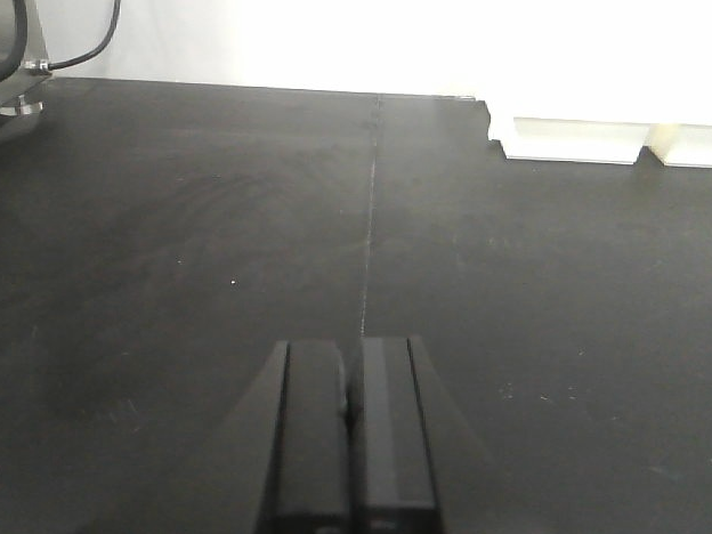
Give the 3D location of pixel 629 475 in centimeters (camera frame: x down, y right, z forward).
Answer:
(10.0, 13.1, 28.1)

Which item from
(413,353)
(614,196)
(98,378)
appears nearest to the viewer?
(413,353)

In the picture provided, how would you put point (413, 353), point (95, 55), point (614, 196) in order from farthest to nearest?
1. point (95, 55)
2. point (614, 196)
3. point (413, 353)

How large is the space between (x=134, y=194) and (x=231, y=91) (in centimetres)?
29.7

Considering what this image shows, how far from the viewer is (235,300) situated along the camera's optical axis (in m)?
0.38

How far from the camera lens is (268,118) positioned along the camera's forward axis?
0.66m

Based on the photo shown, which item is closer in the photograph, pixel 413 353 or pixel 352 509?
pixel 352 509

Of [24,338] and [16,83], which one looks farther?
[16,83]

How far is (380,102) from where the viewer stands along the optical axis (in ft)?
2.37

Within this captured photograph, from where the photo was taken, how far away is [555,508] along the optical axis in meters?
0.27

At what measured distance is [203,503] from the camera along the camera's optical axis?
6.6cm

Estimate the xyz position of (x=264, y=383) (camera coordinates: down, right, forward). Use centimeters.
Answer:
(2.0, -1.5, 9.5)

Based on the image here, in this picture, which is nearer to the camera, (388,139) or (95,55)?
(388,139)

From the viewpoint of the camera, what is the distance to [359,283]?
15.64 inches

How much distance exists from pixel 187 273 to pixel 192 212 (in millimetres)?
88

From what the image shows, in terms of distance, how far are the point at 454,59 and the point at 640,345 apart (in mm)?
501

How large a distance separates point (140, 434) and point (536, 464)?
0.20 metres

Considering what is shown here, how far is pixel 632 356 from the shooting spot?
34.9 cm

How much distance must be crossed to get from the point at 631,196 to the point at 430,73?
337mm

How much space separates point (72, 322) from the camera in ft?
1.17

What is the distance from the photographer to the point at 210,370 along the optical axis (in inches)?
12.85

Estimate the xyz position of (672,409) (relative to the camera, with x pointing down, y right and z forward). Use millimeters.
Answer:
(77, 172, 317)

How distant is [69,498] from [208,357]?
0.327 feet
